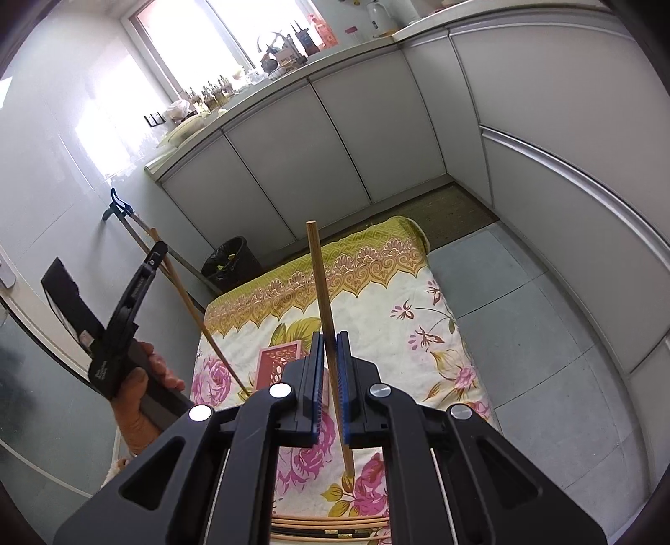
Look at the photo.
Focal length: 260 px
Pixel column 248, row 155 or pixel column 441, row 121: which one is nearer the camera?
Pixel column 441, row 121
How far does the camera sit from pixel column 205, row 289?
106.4 centimeters
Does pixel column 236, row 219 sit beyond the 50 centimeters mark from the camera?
Yes
